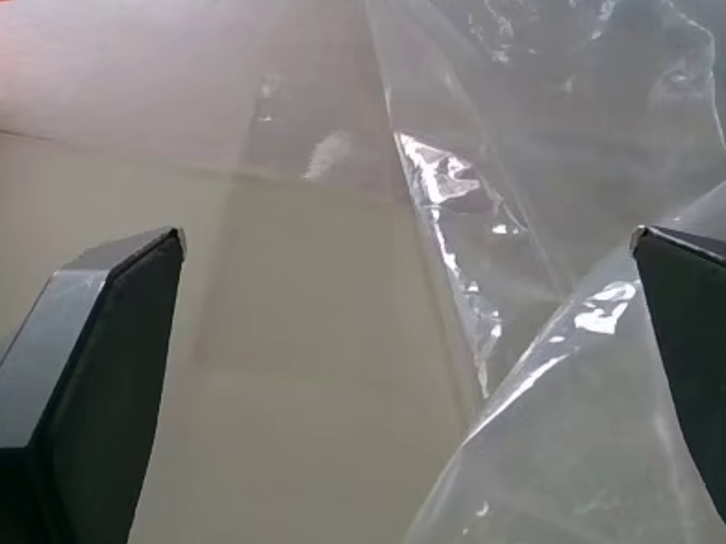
Question: Using depth, how far is the point at [232, 108] from the point at [712, 263] in inches? Return JSON.
Answer: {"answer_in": 7.1}

Question: I want to know how far the point at [421, 126] is from the camera. (in inches) Return JSON.
Answer: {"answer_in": 9.6}

Question: What's the camera's distance to the point at [712, 263] in inches? Return JSON.
Answer: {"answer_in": 3.4}

Question: If I drew a straight line from the point at [26, 404] to the point at [488, 278], how long would it be in inches? Return JSON.
Answer: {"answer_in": 5.8}

Question: Say the depth of the point at [212, 396]. (in inches) Return JSON.
Answer: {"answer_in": 6.1}

